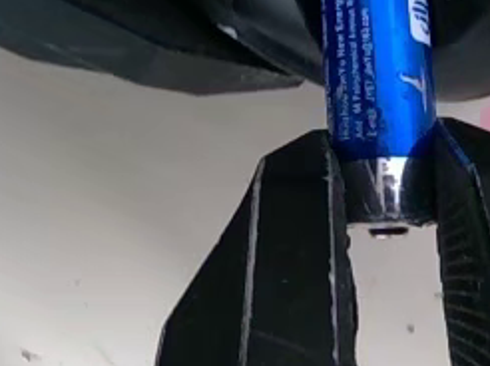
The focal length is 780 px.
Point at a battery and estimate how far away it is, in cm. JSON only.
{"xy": [377, 42], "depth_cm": 9.6}
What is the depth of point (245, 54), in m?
0.115
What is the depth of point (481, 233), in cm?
7.3
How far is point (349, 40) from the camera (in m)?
0.097
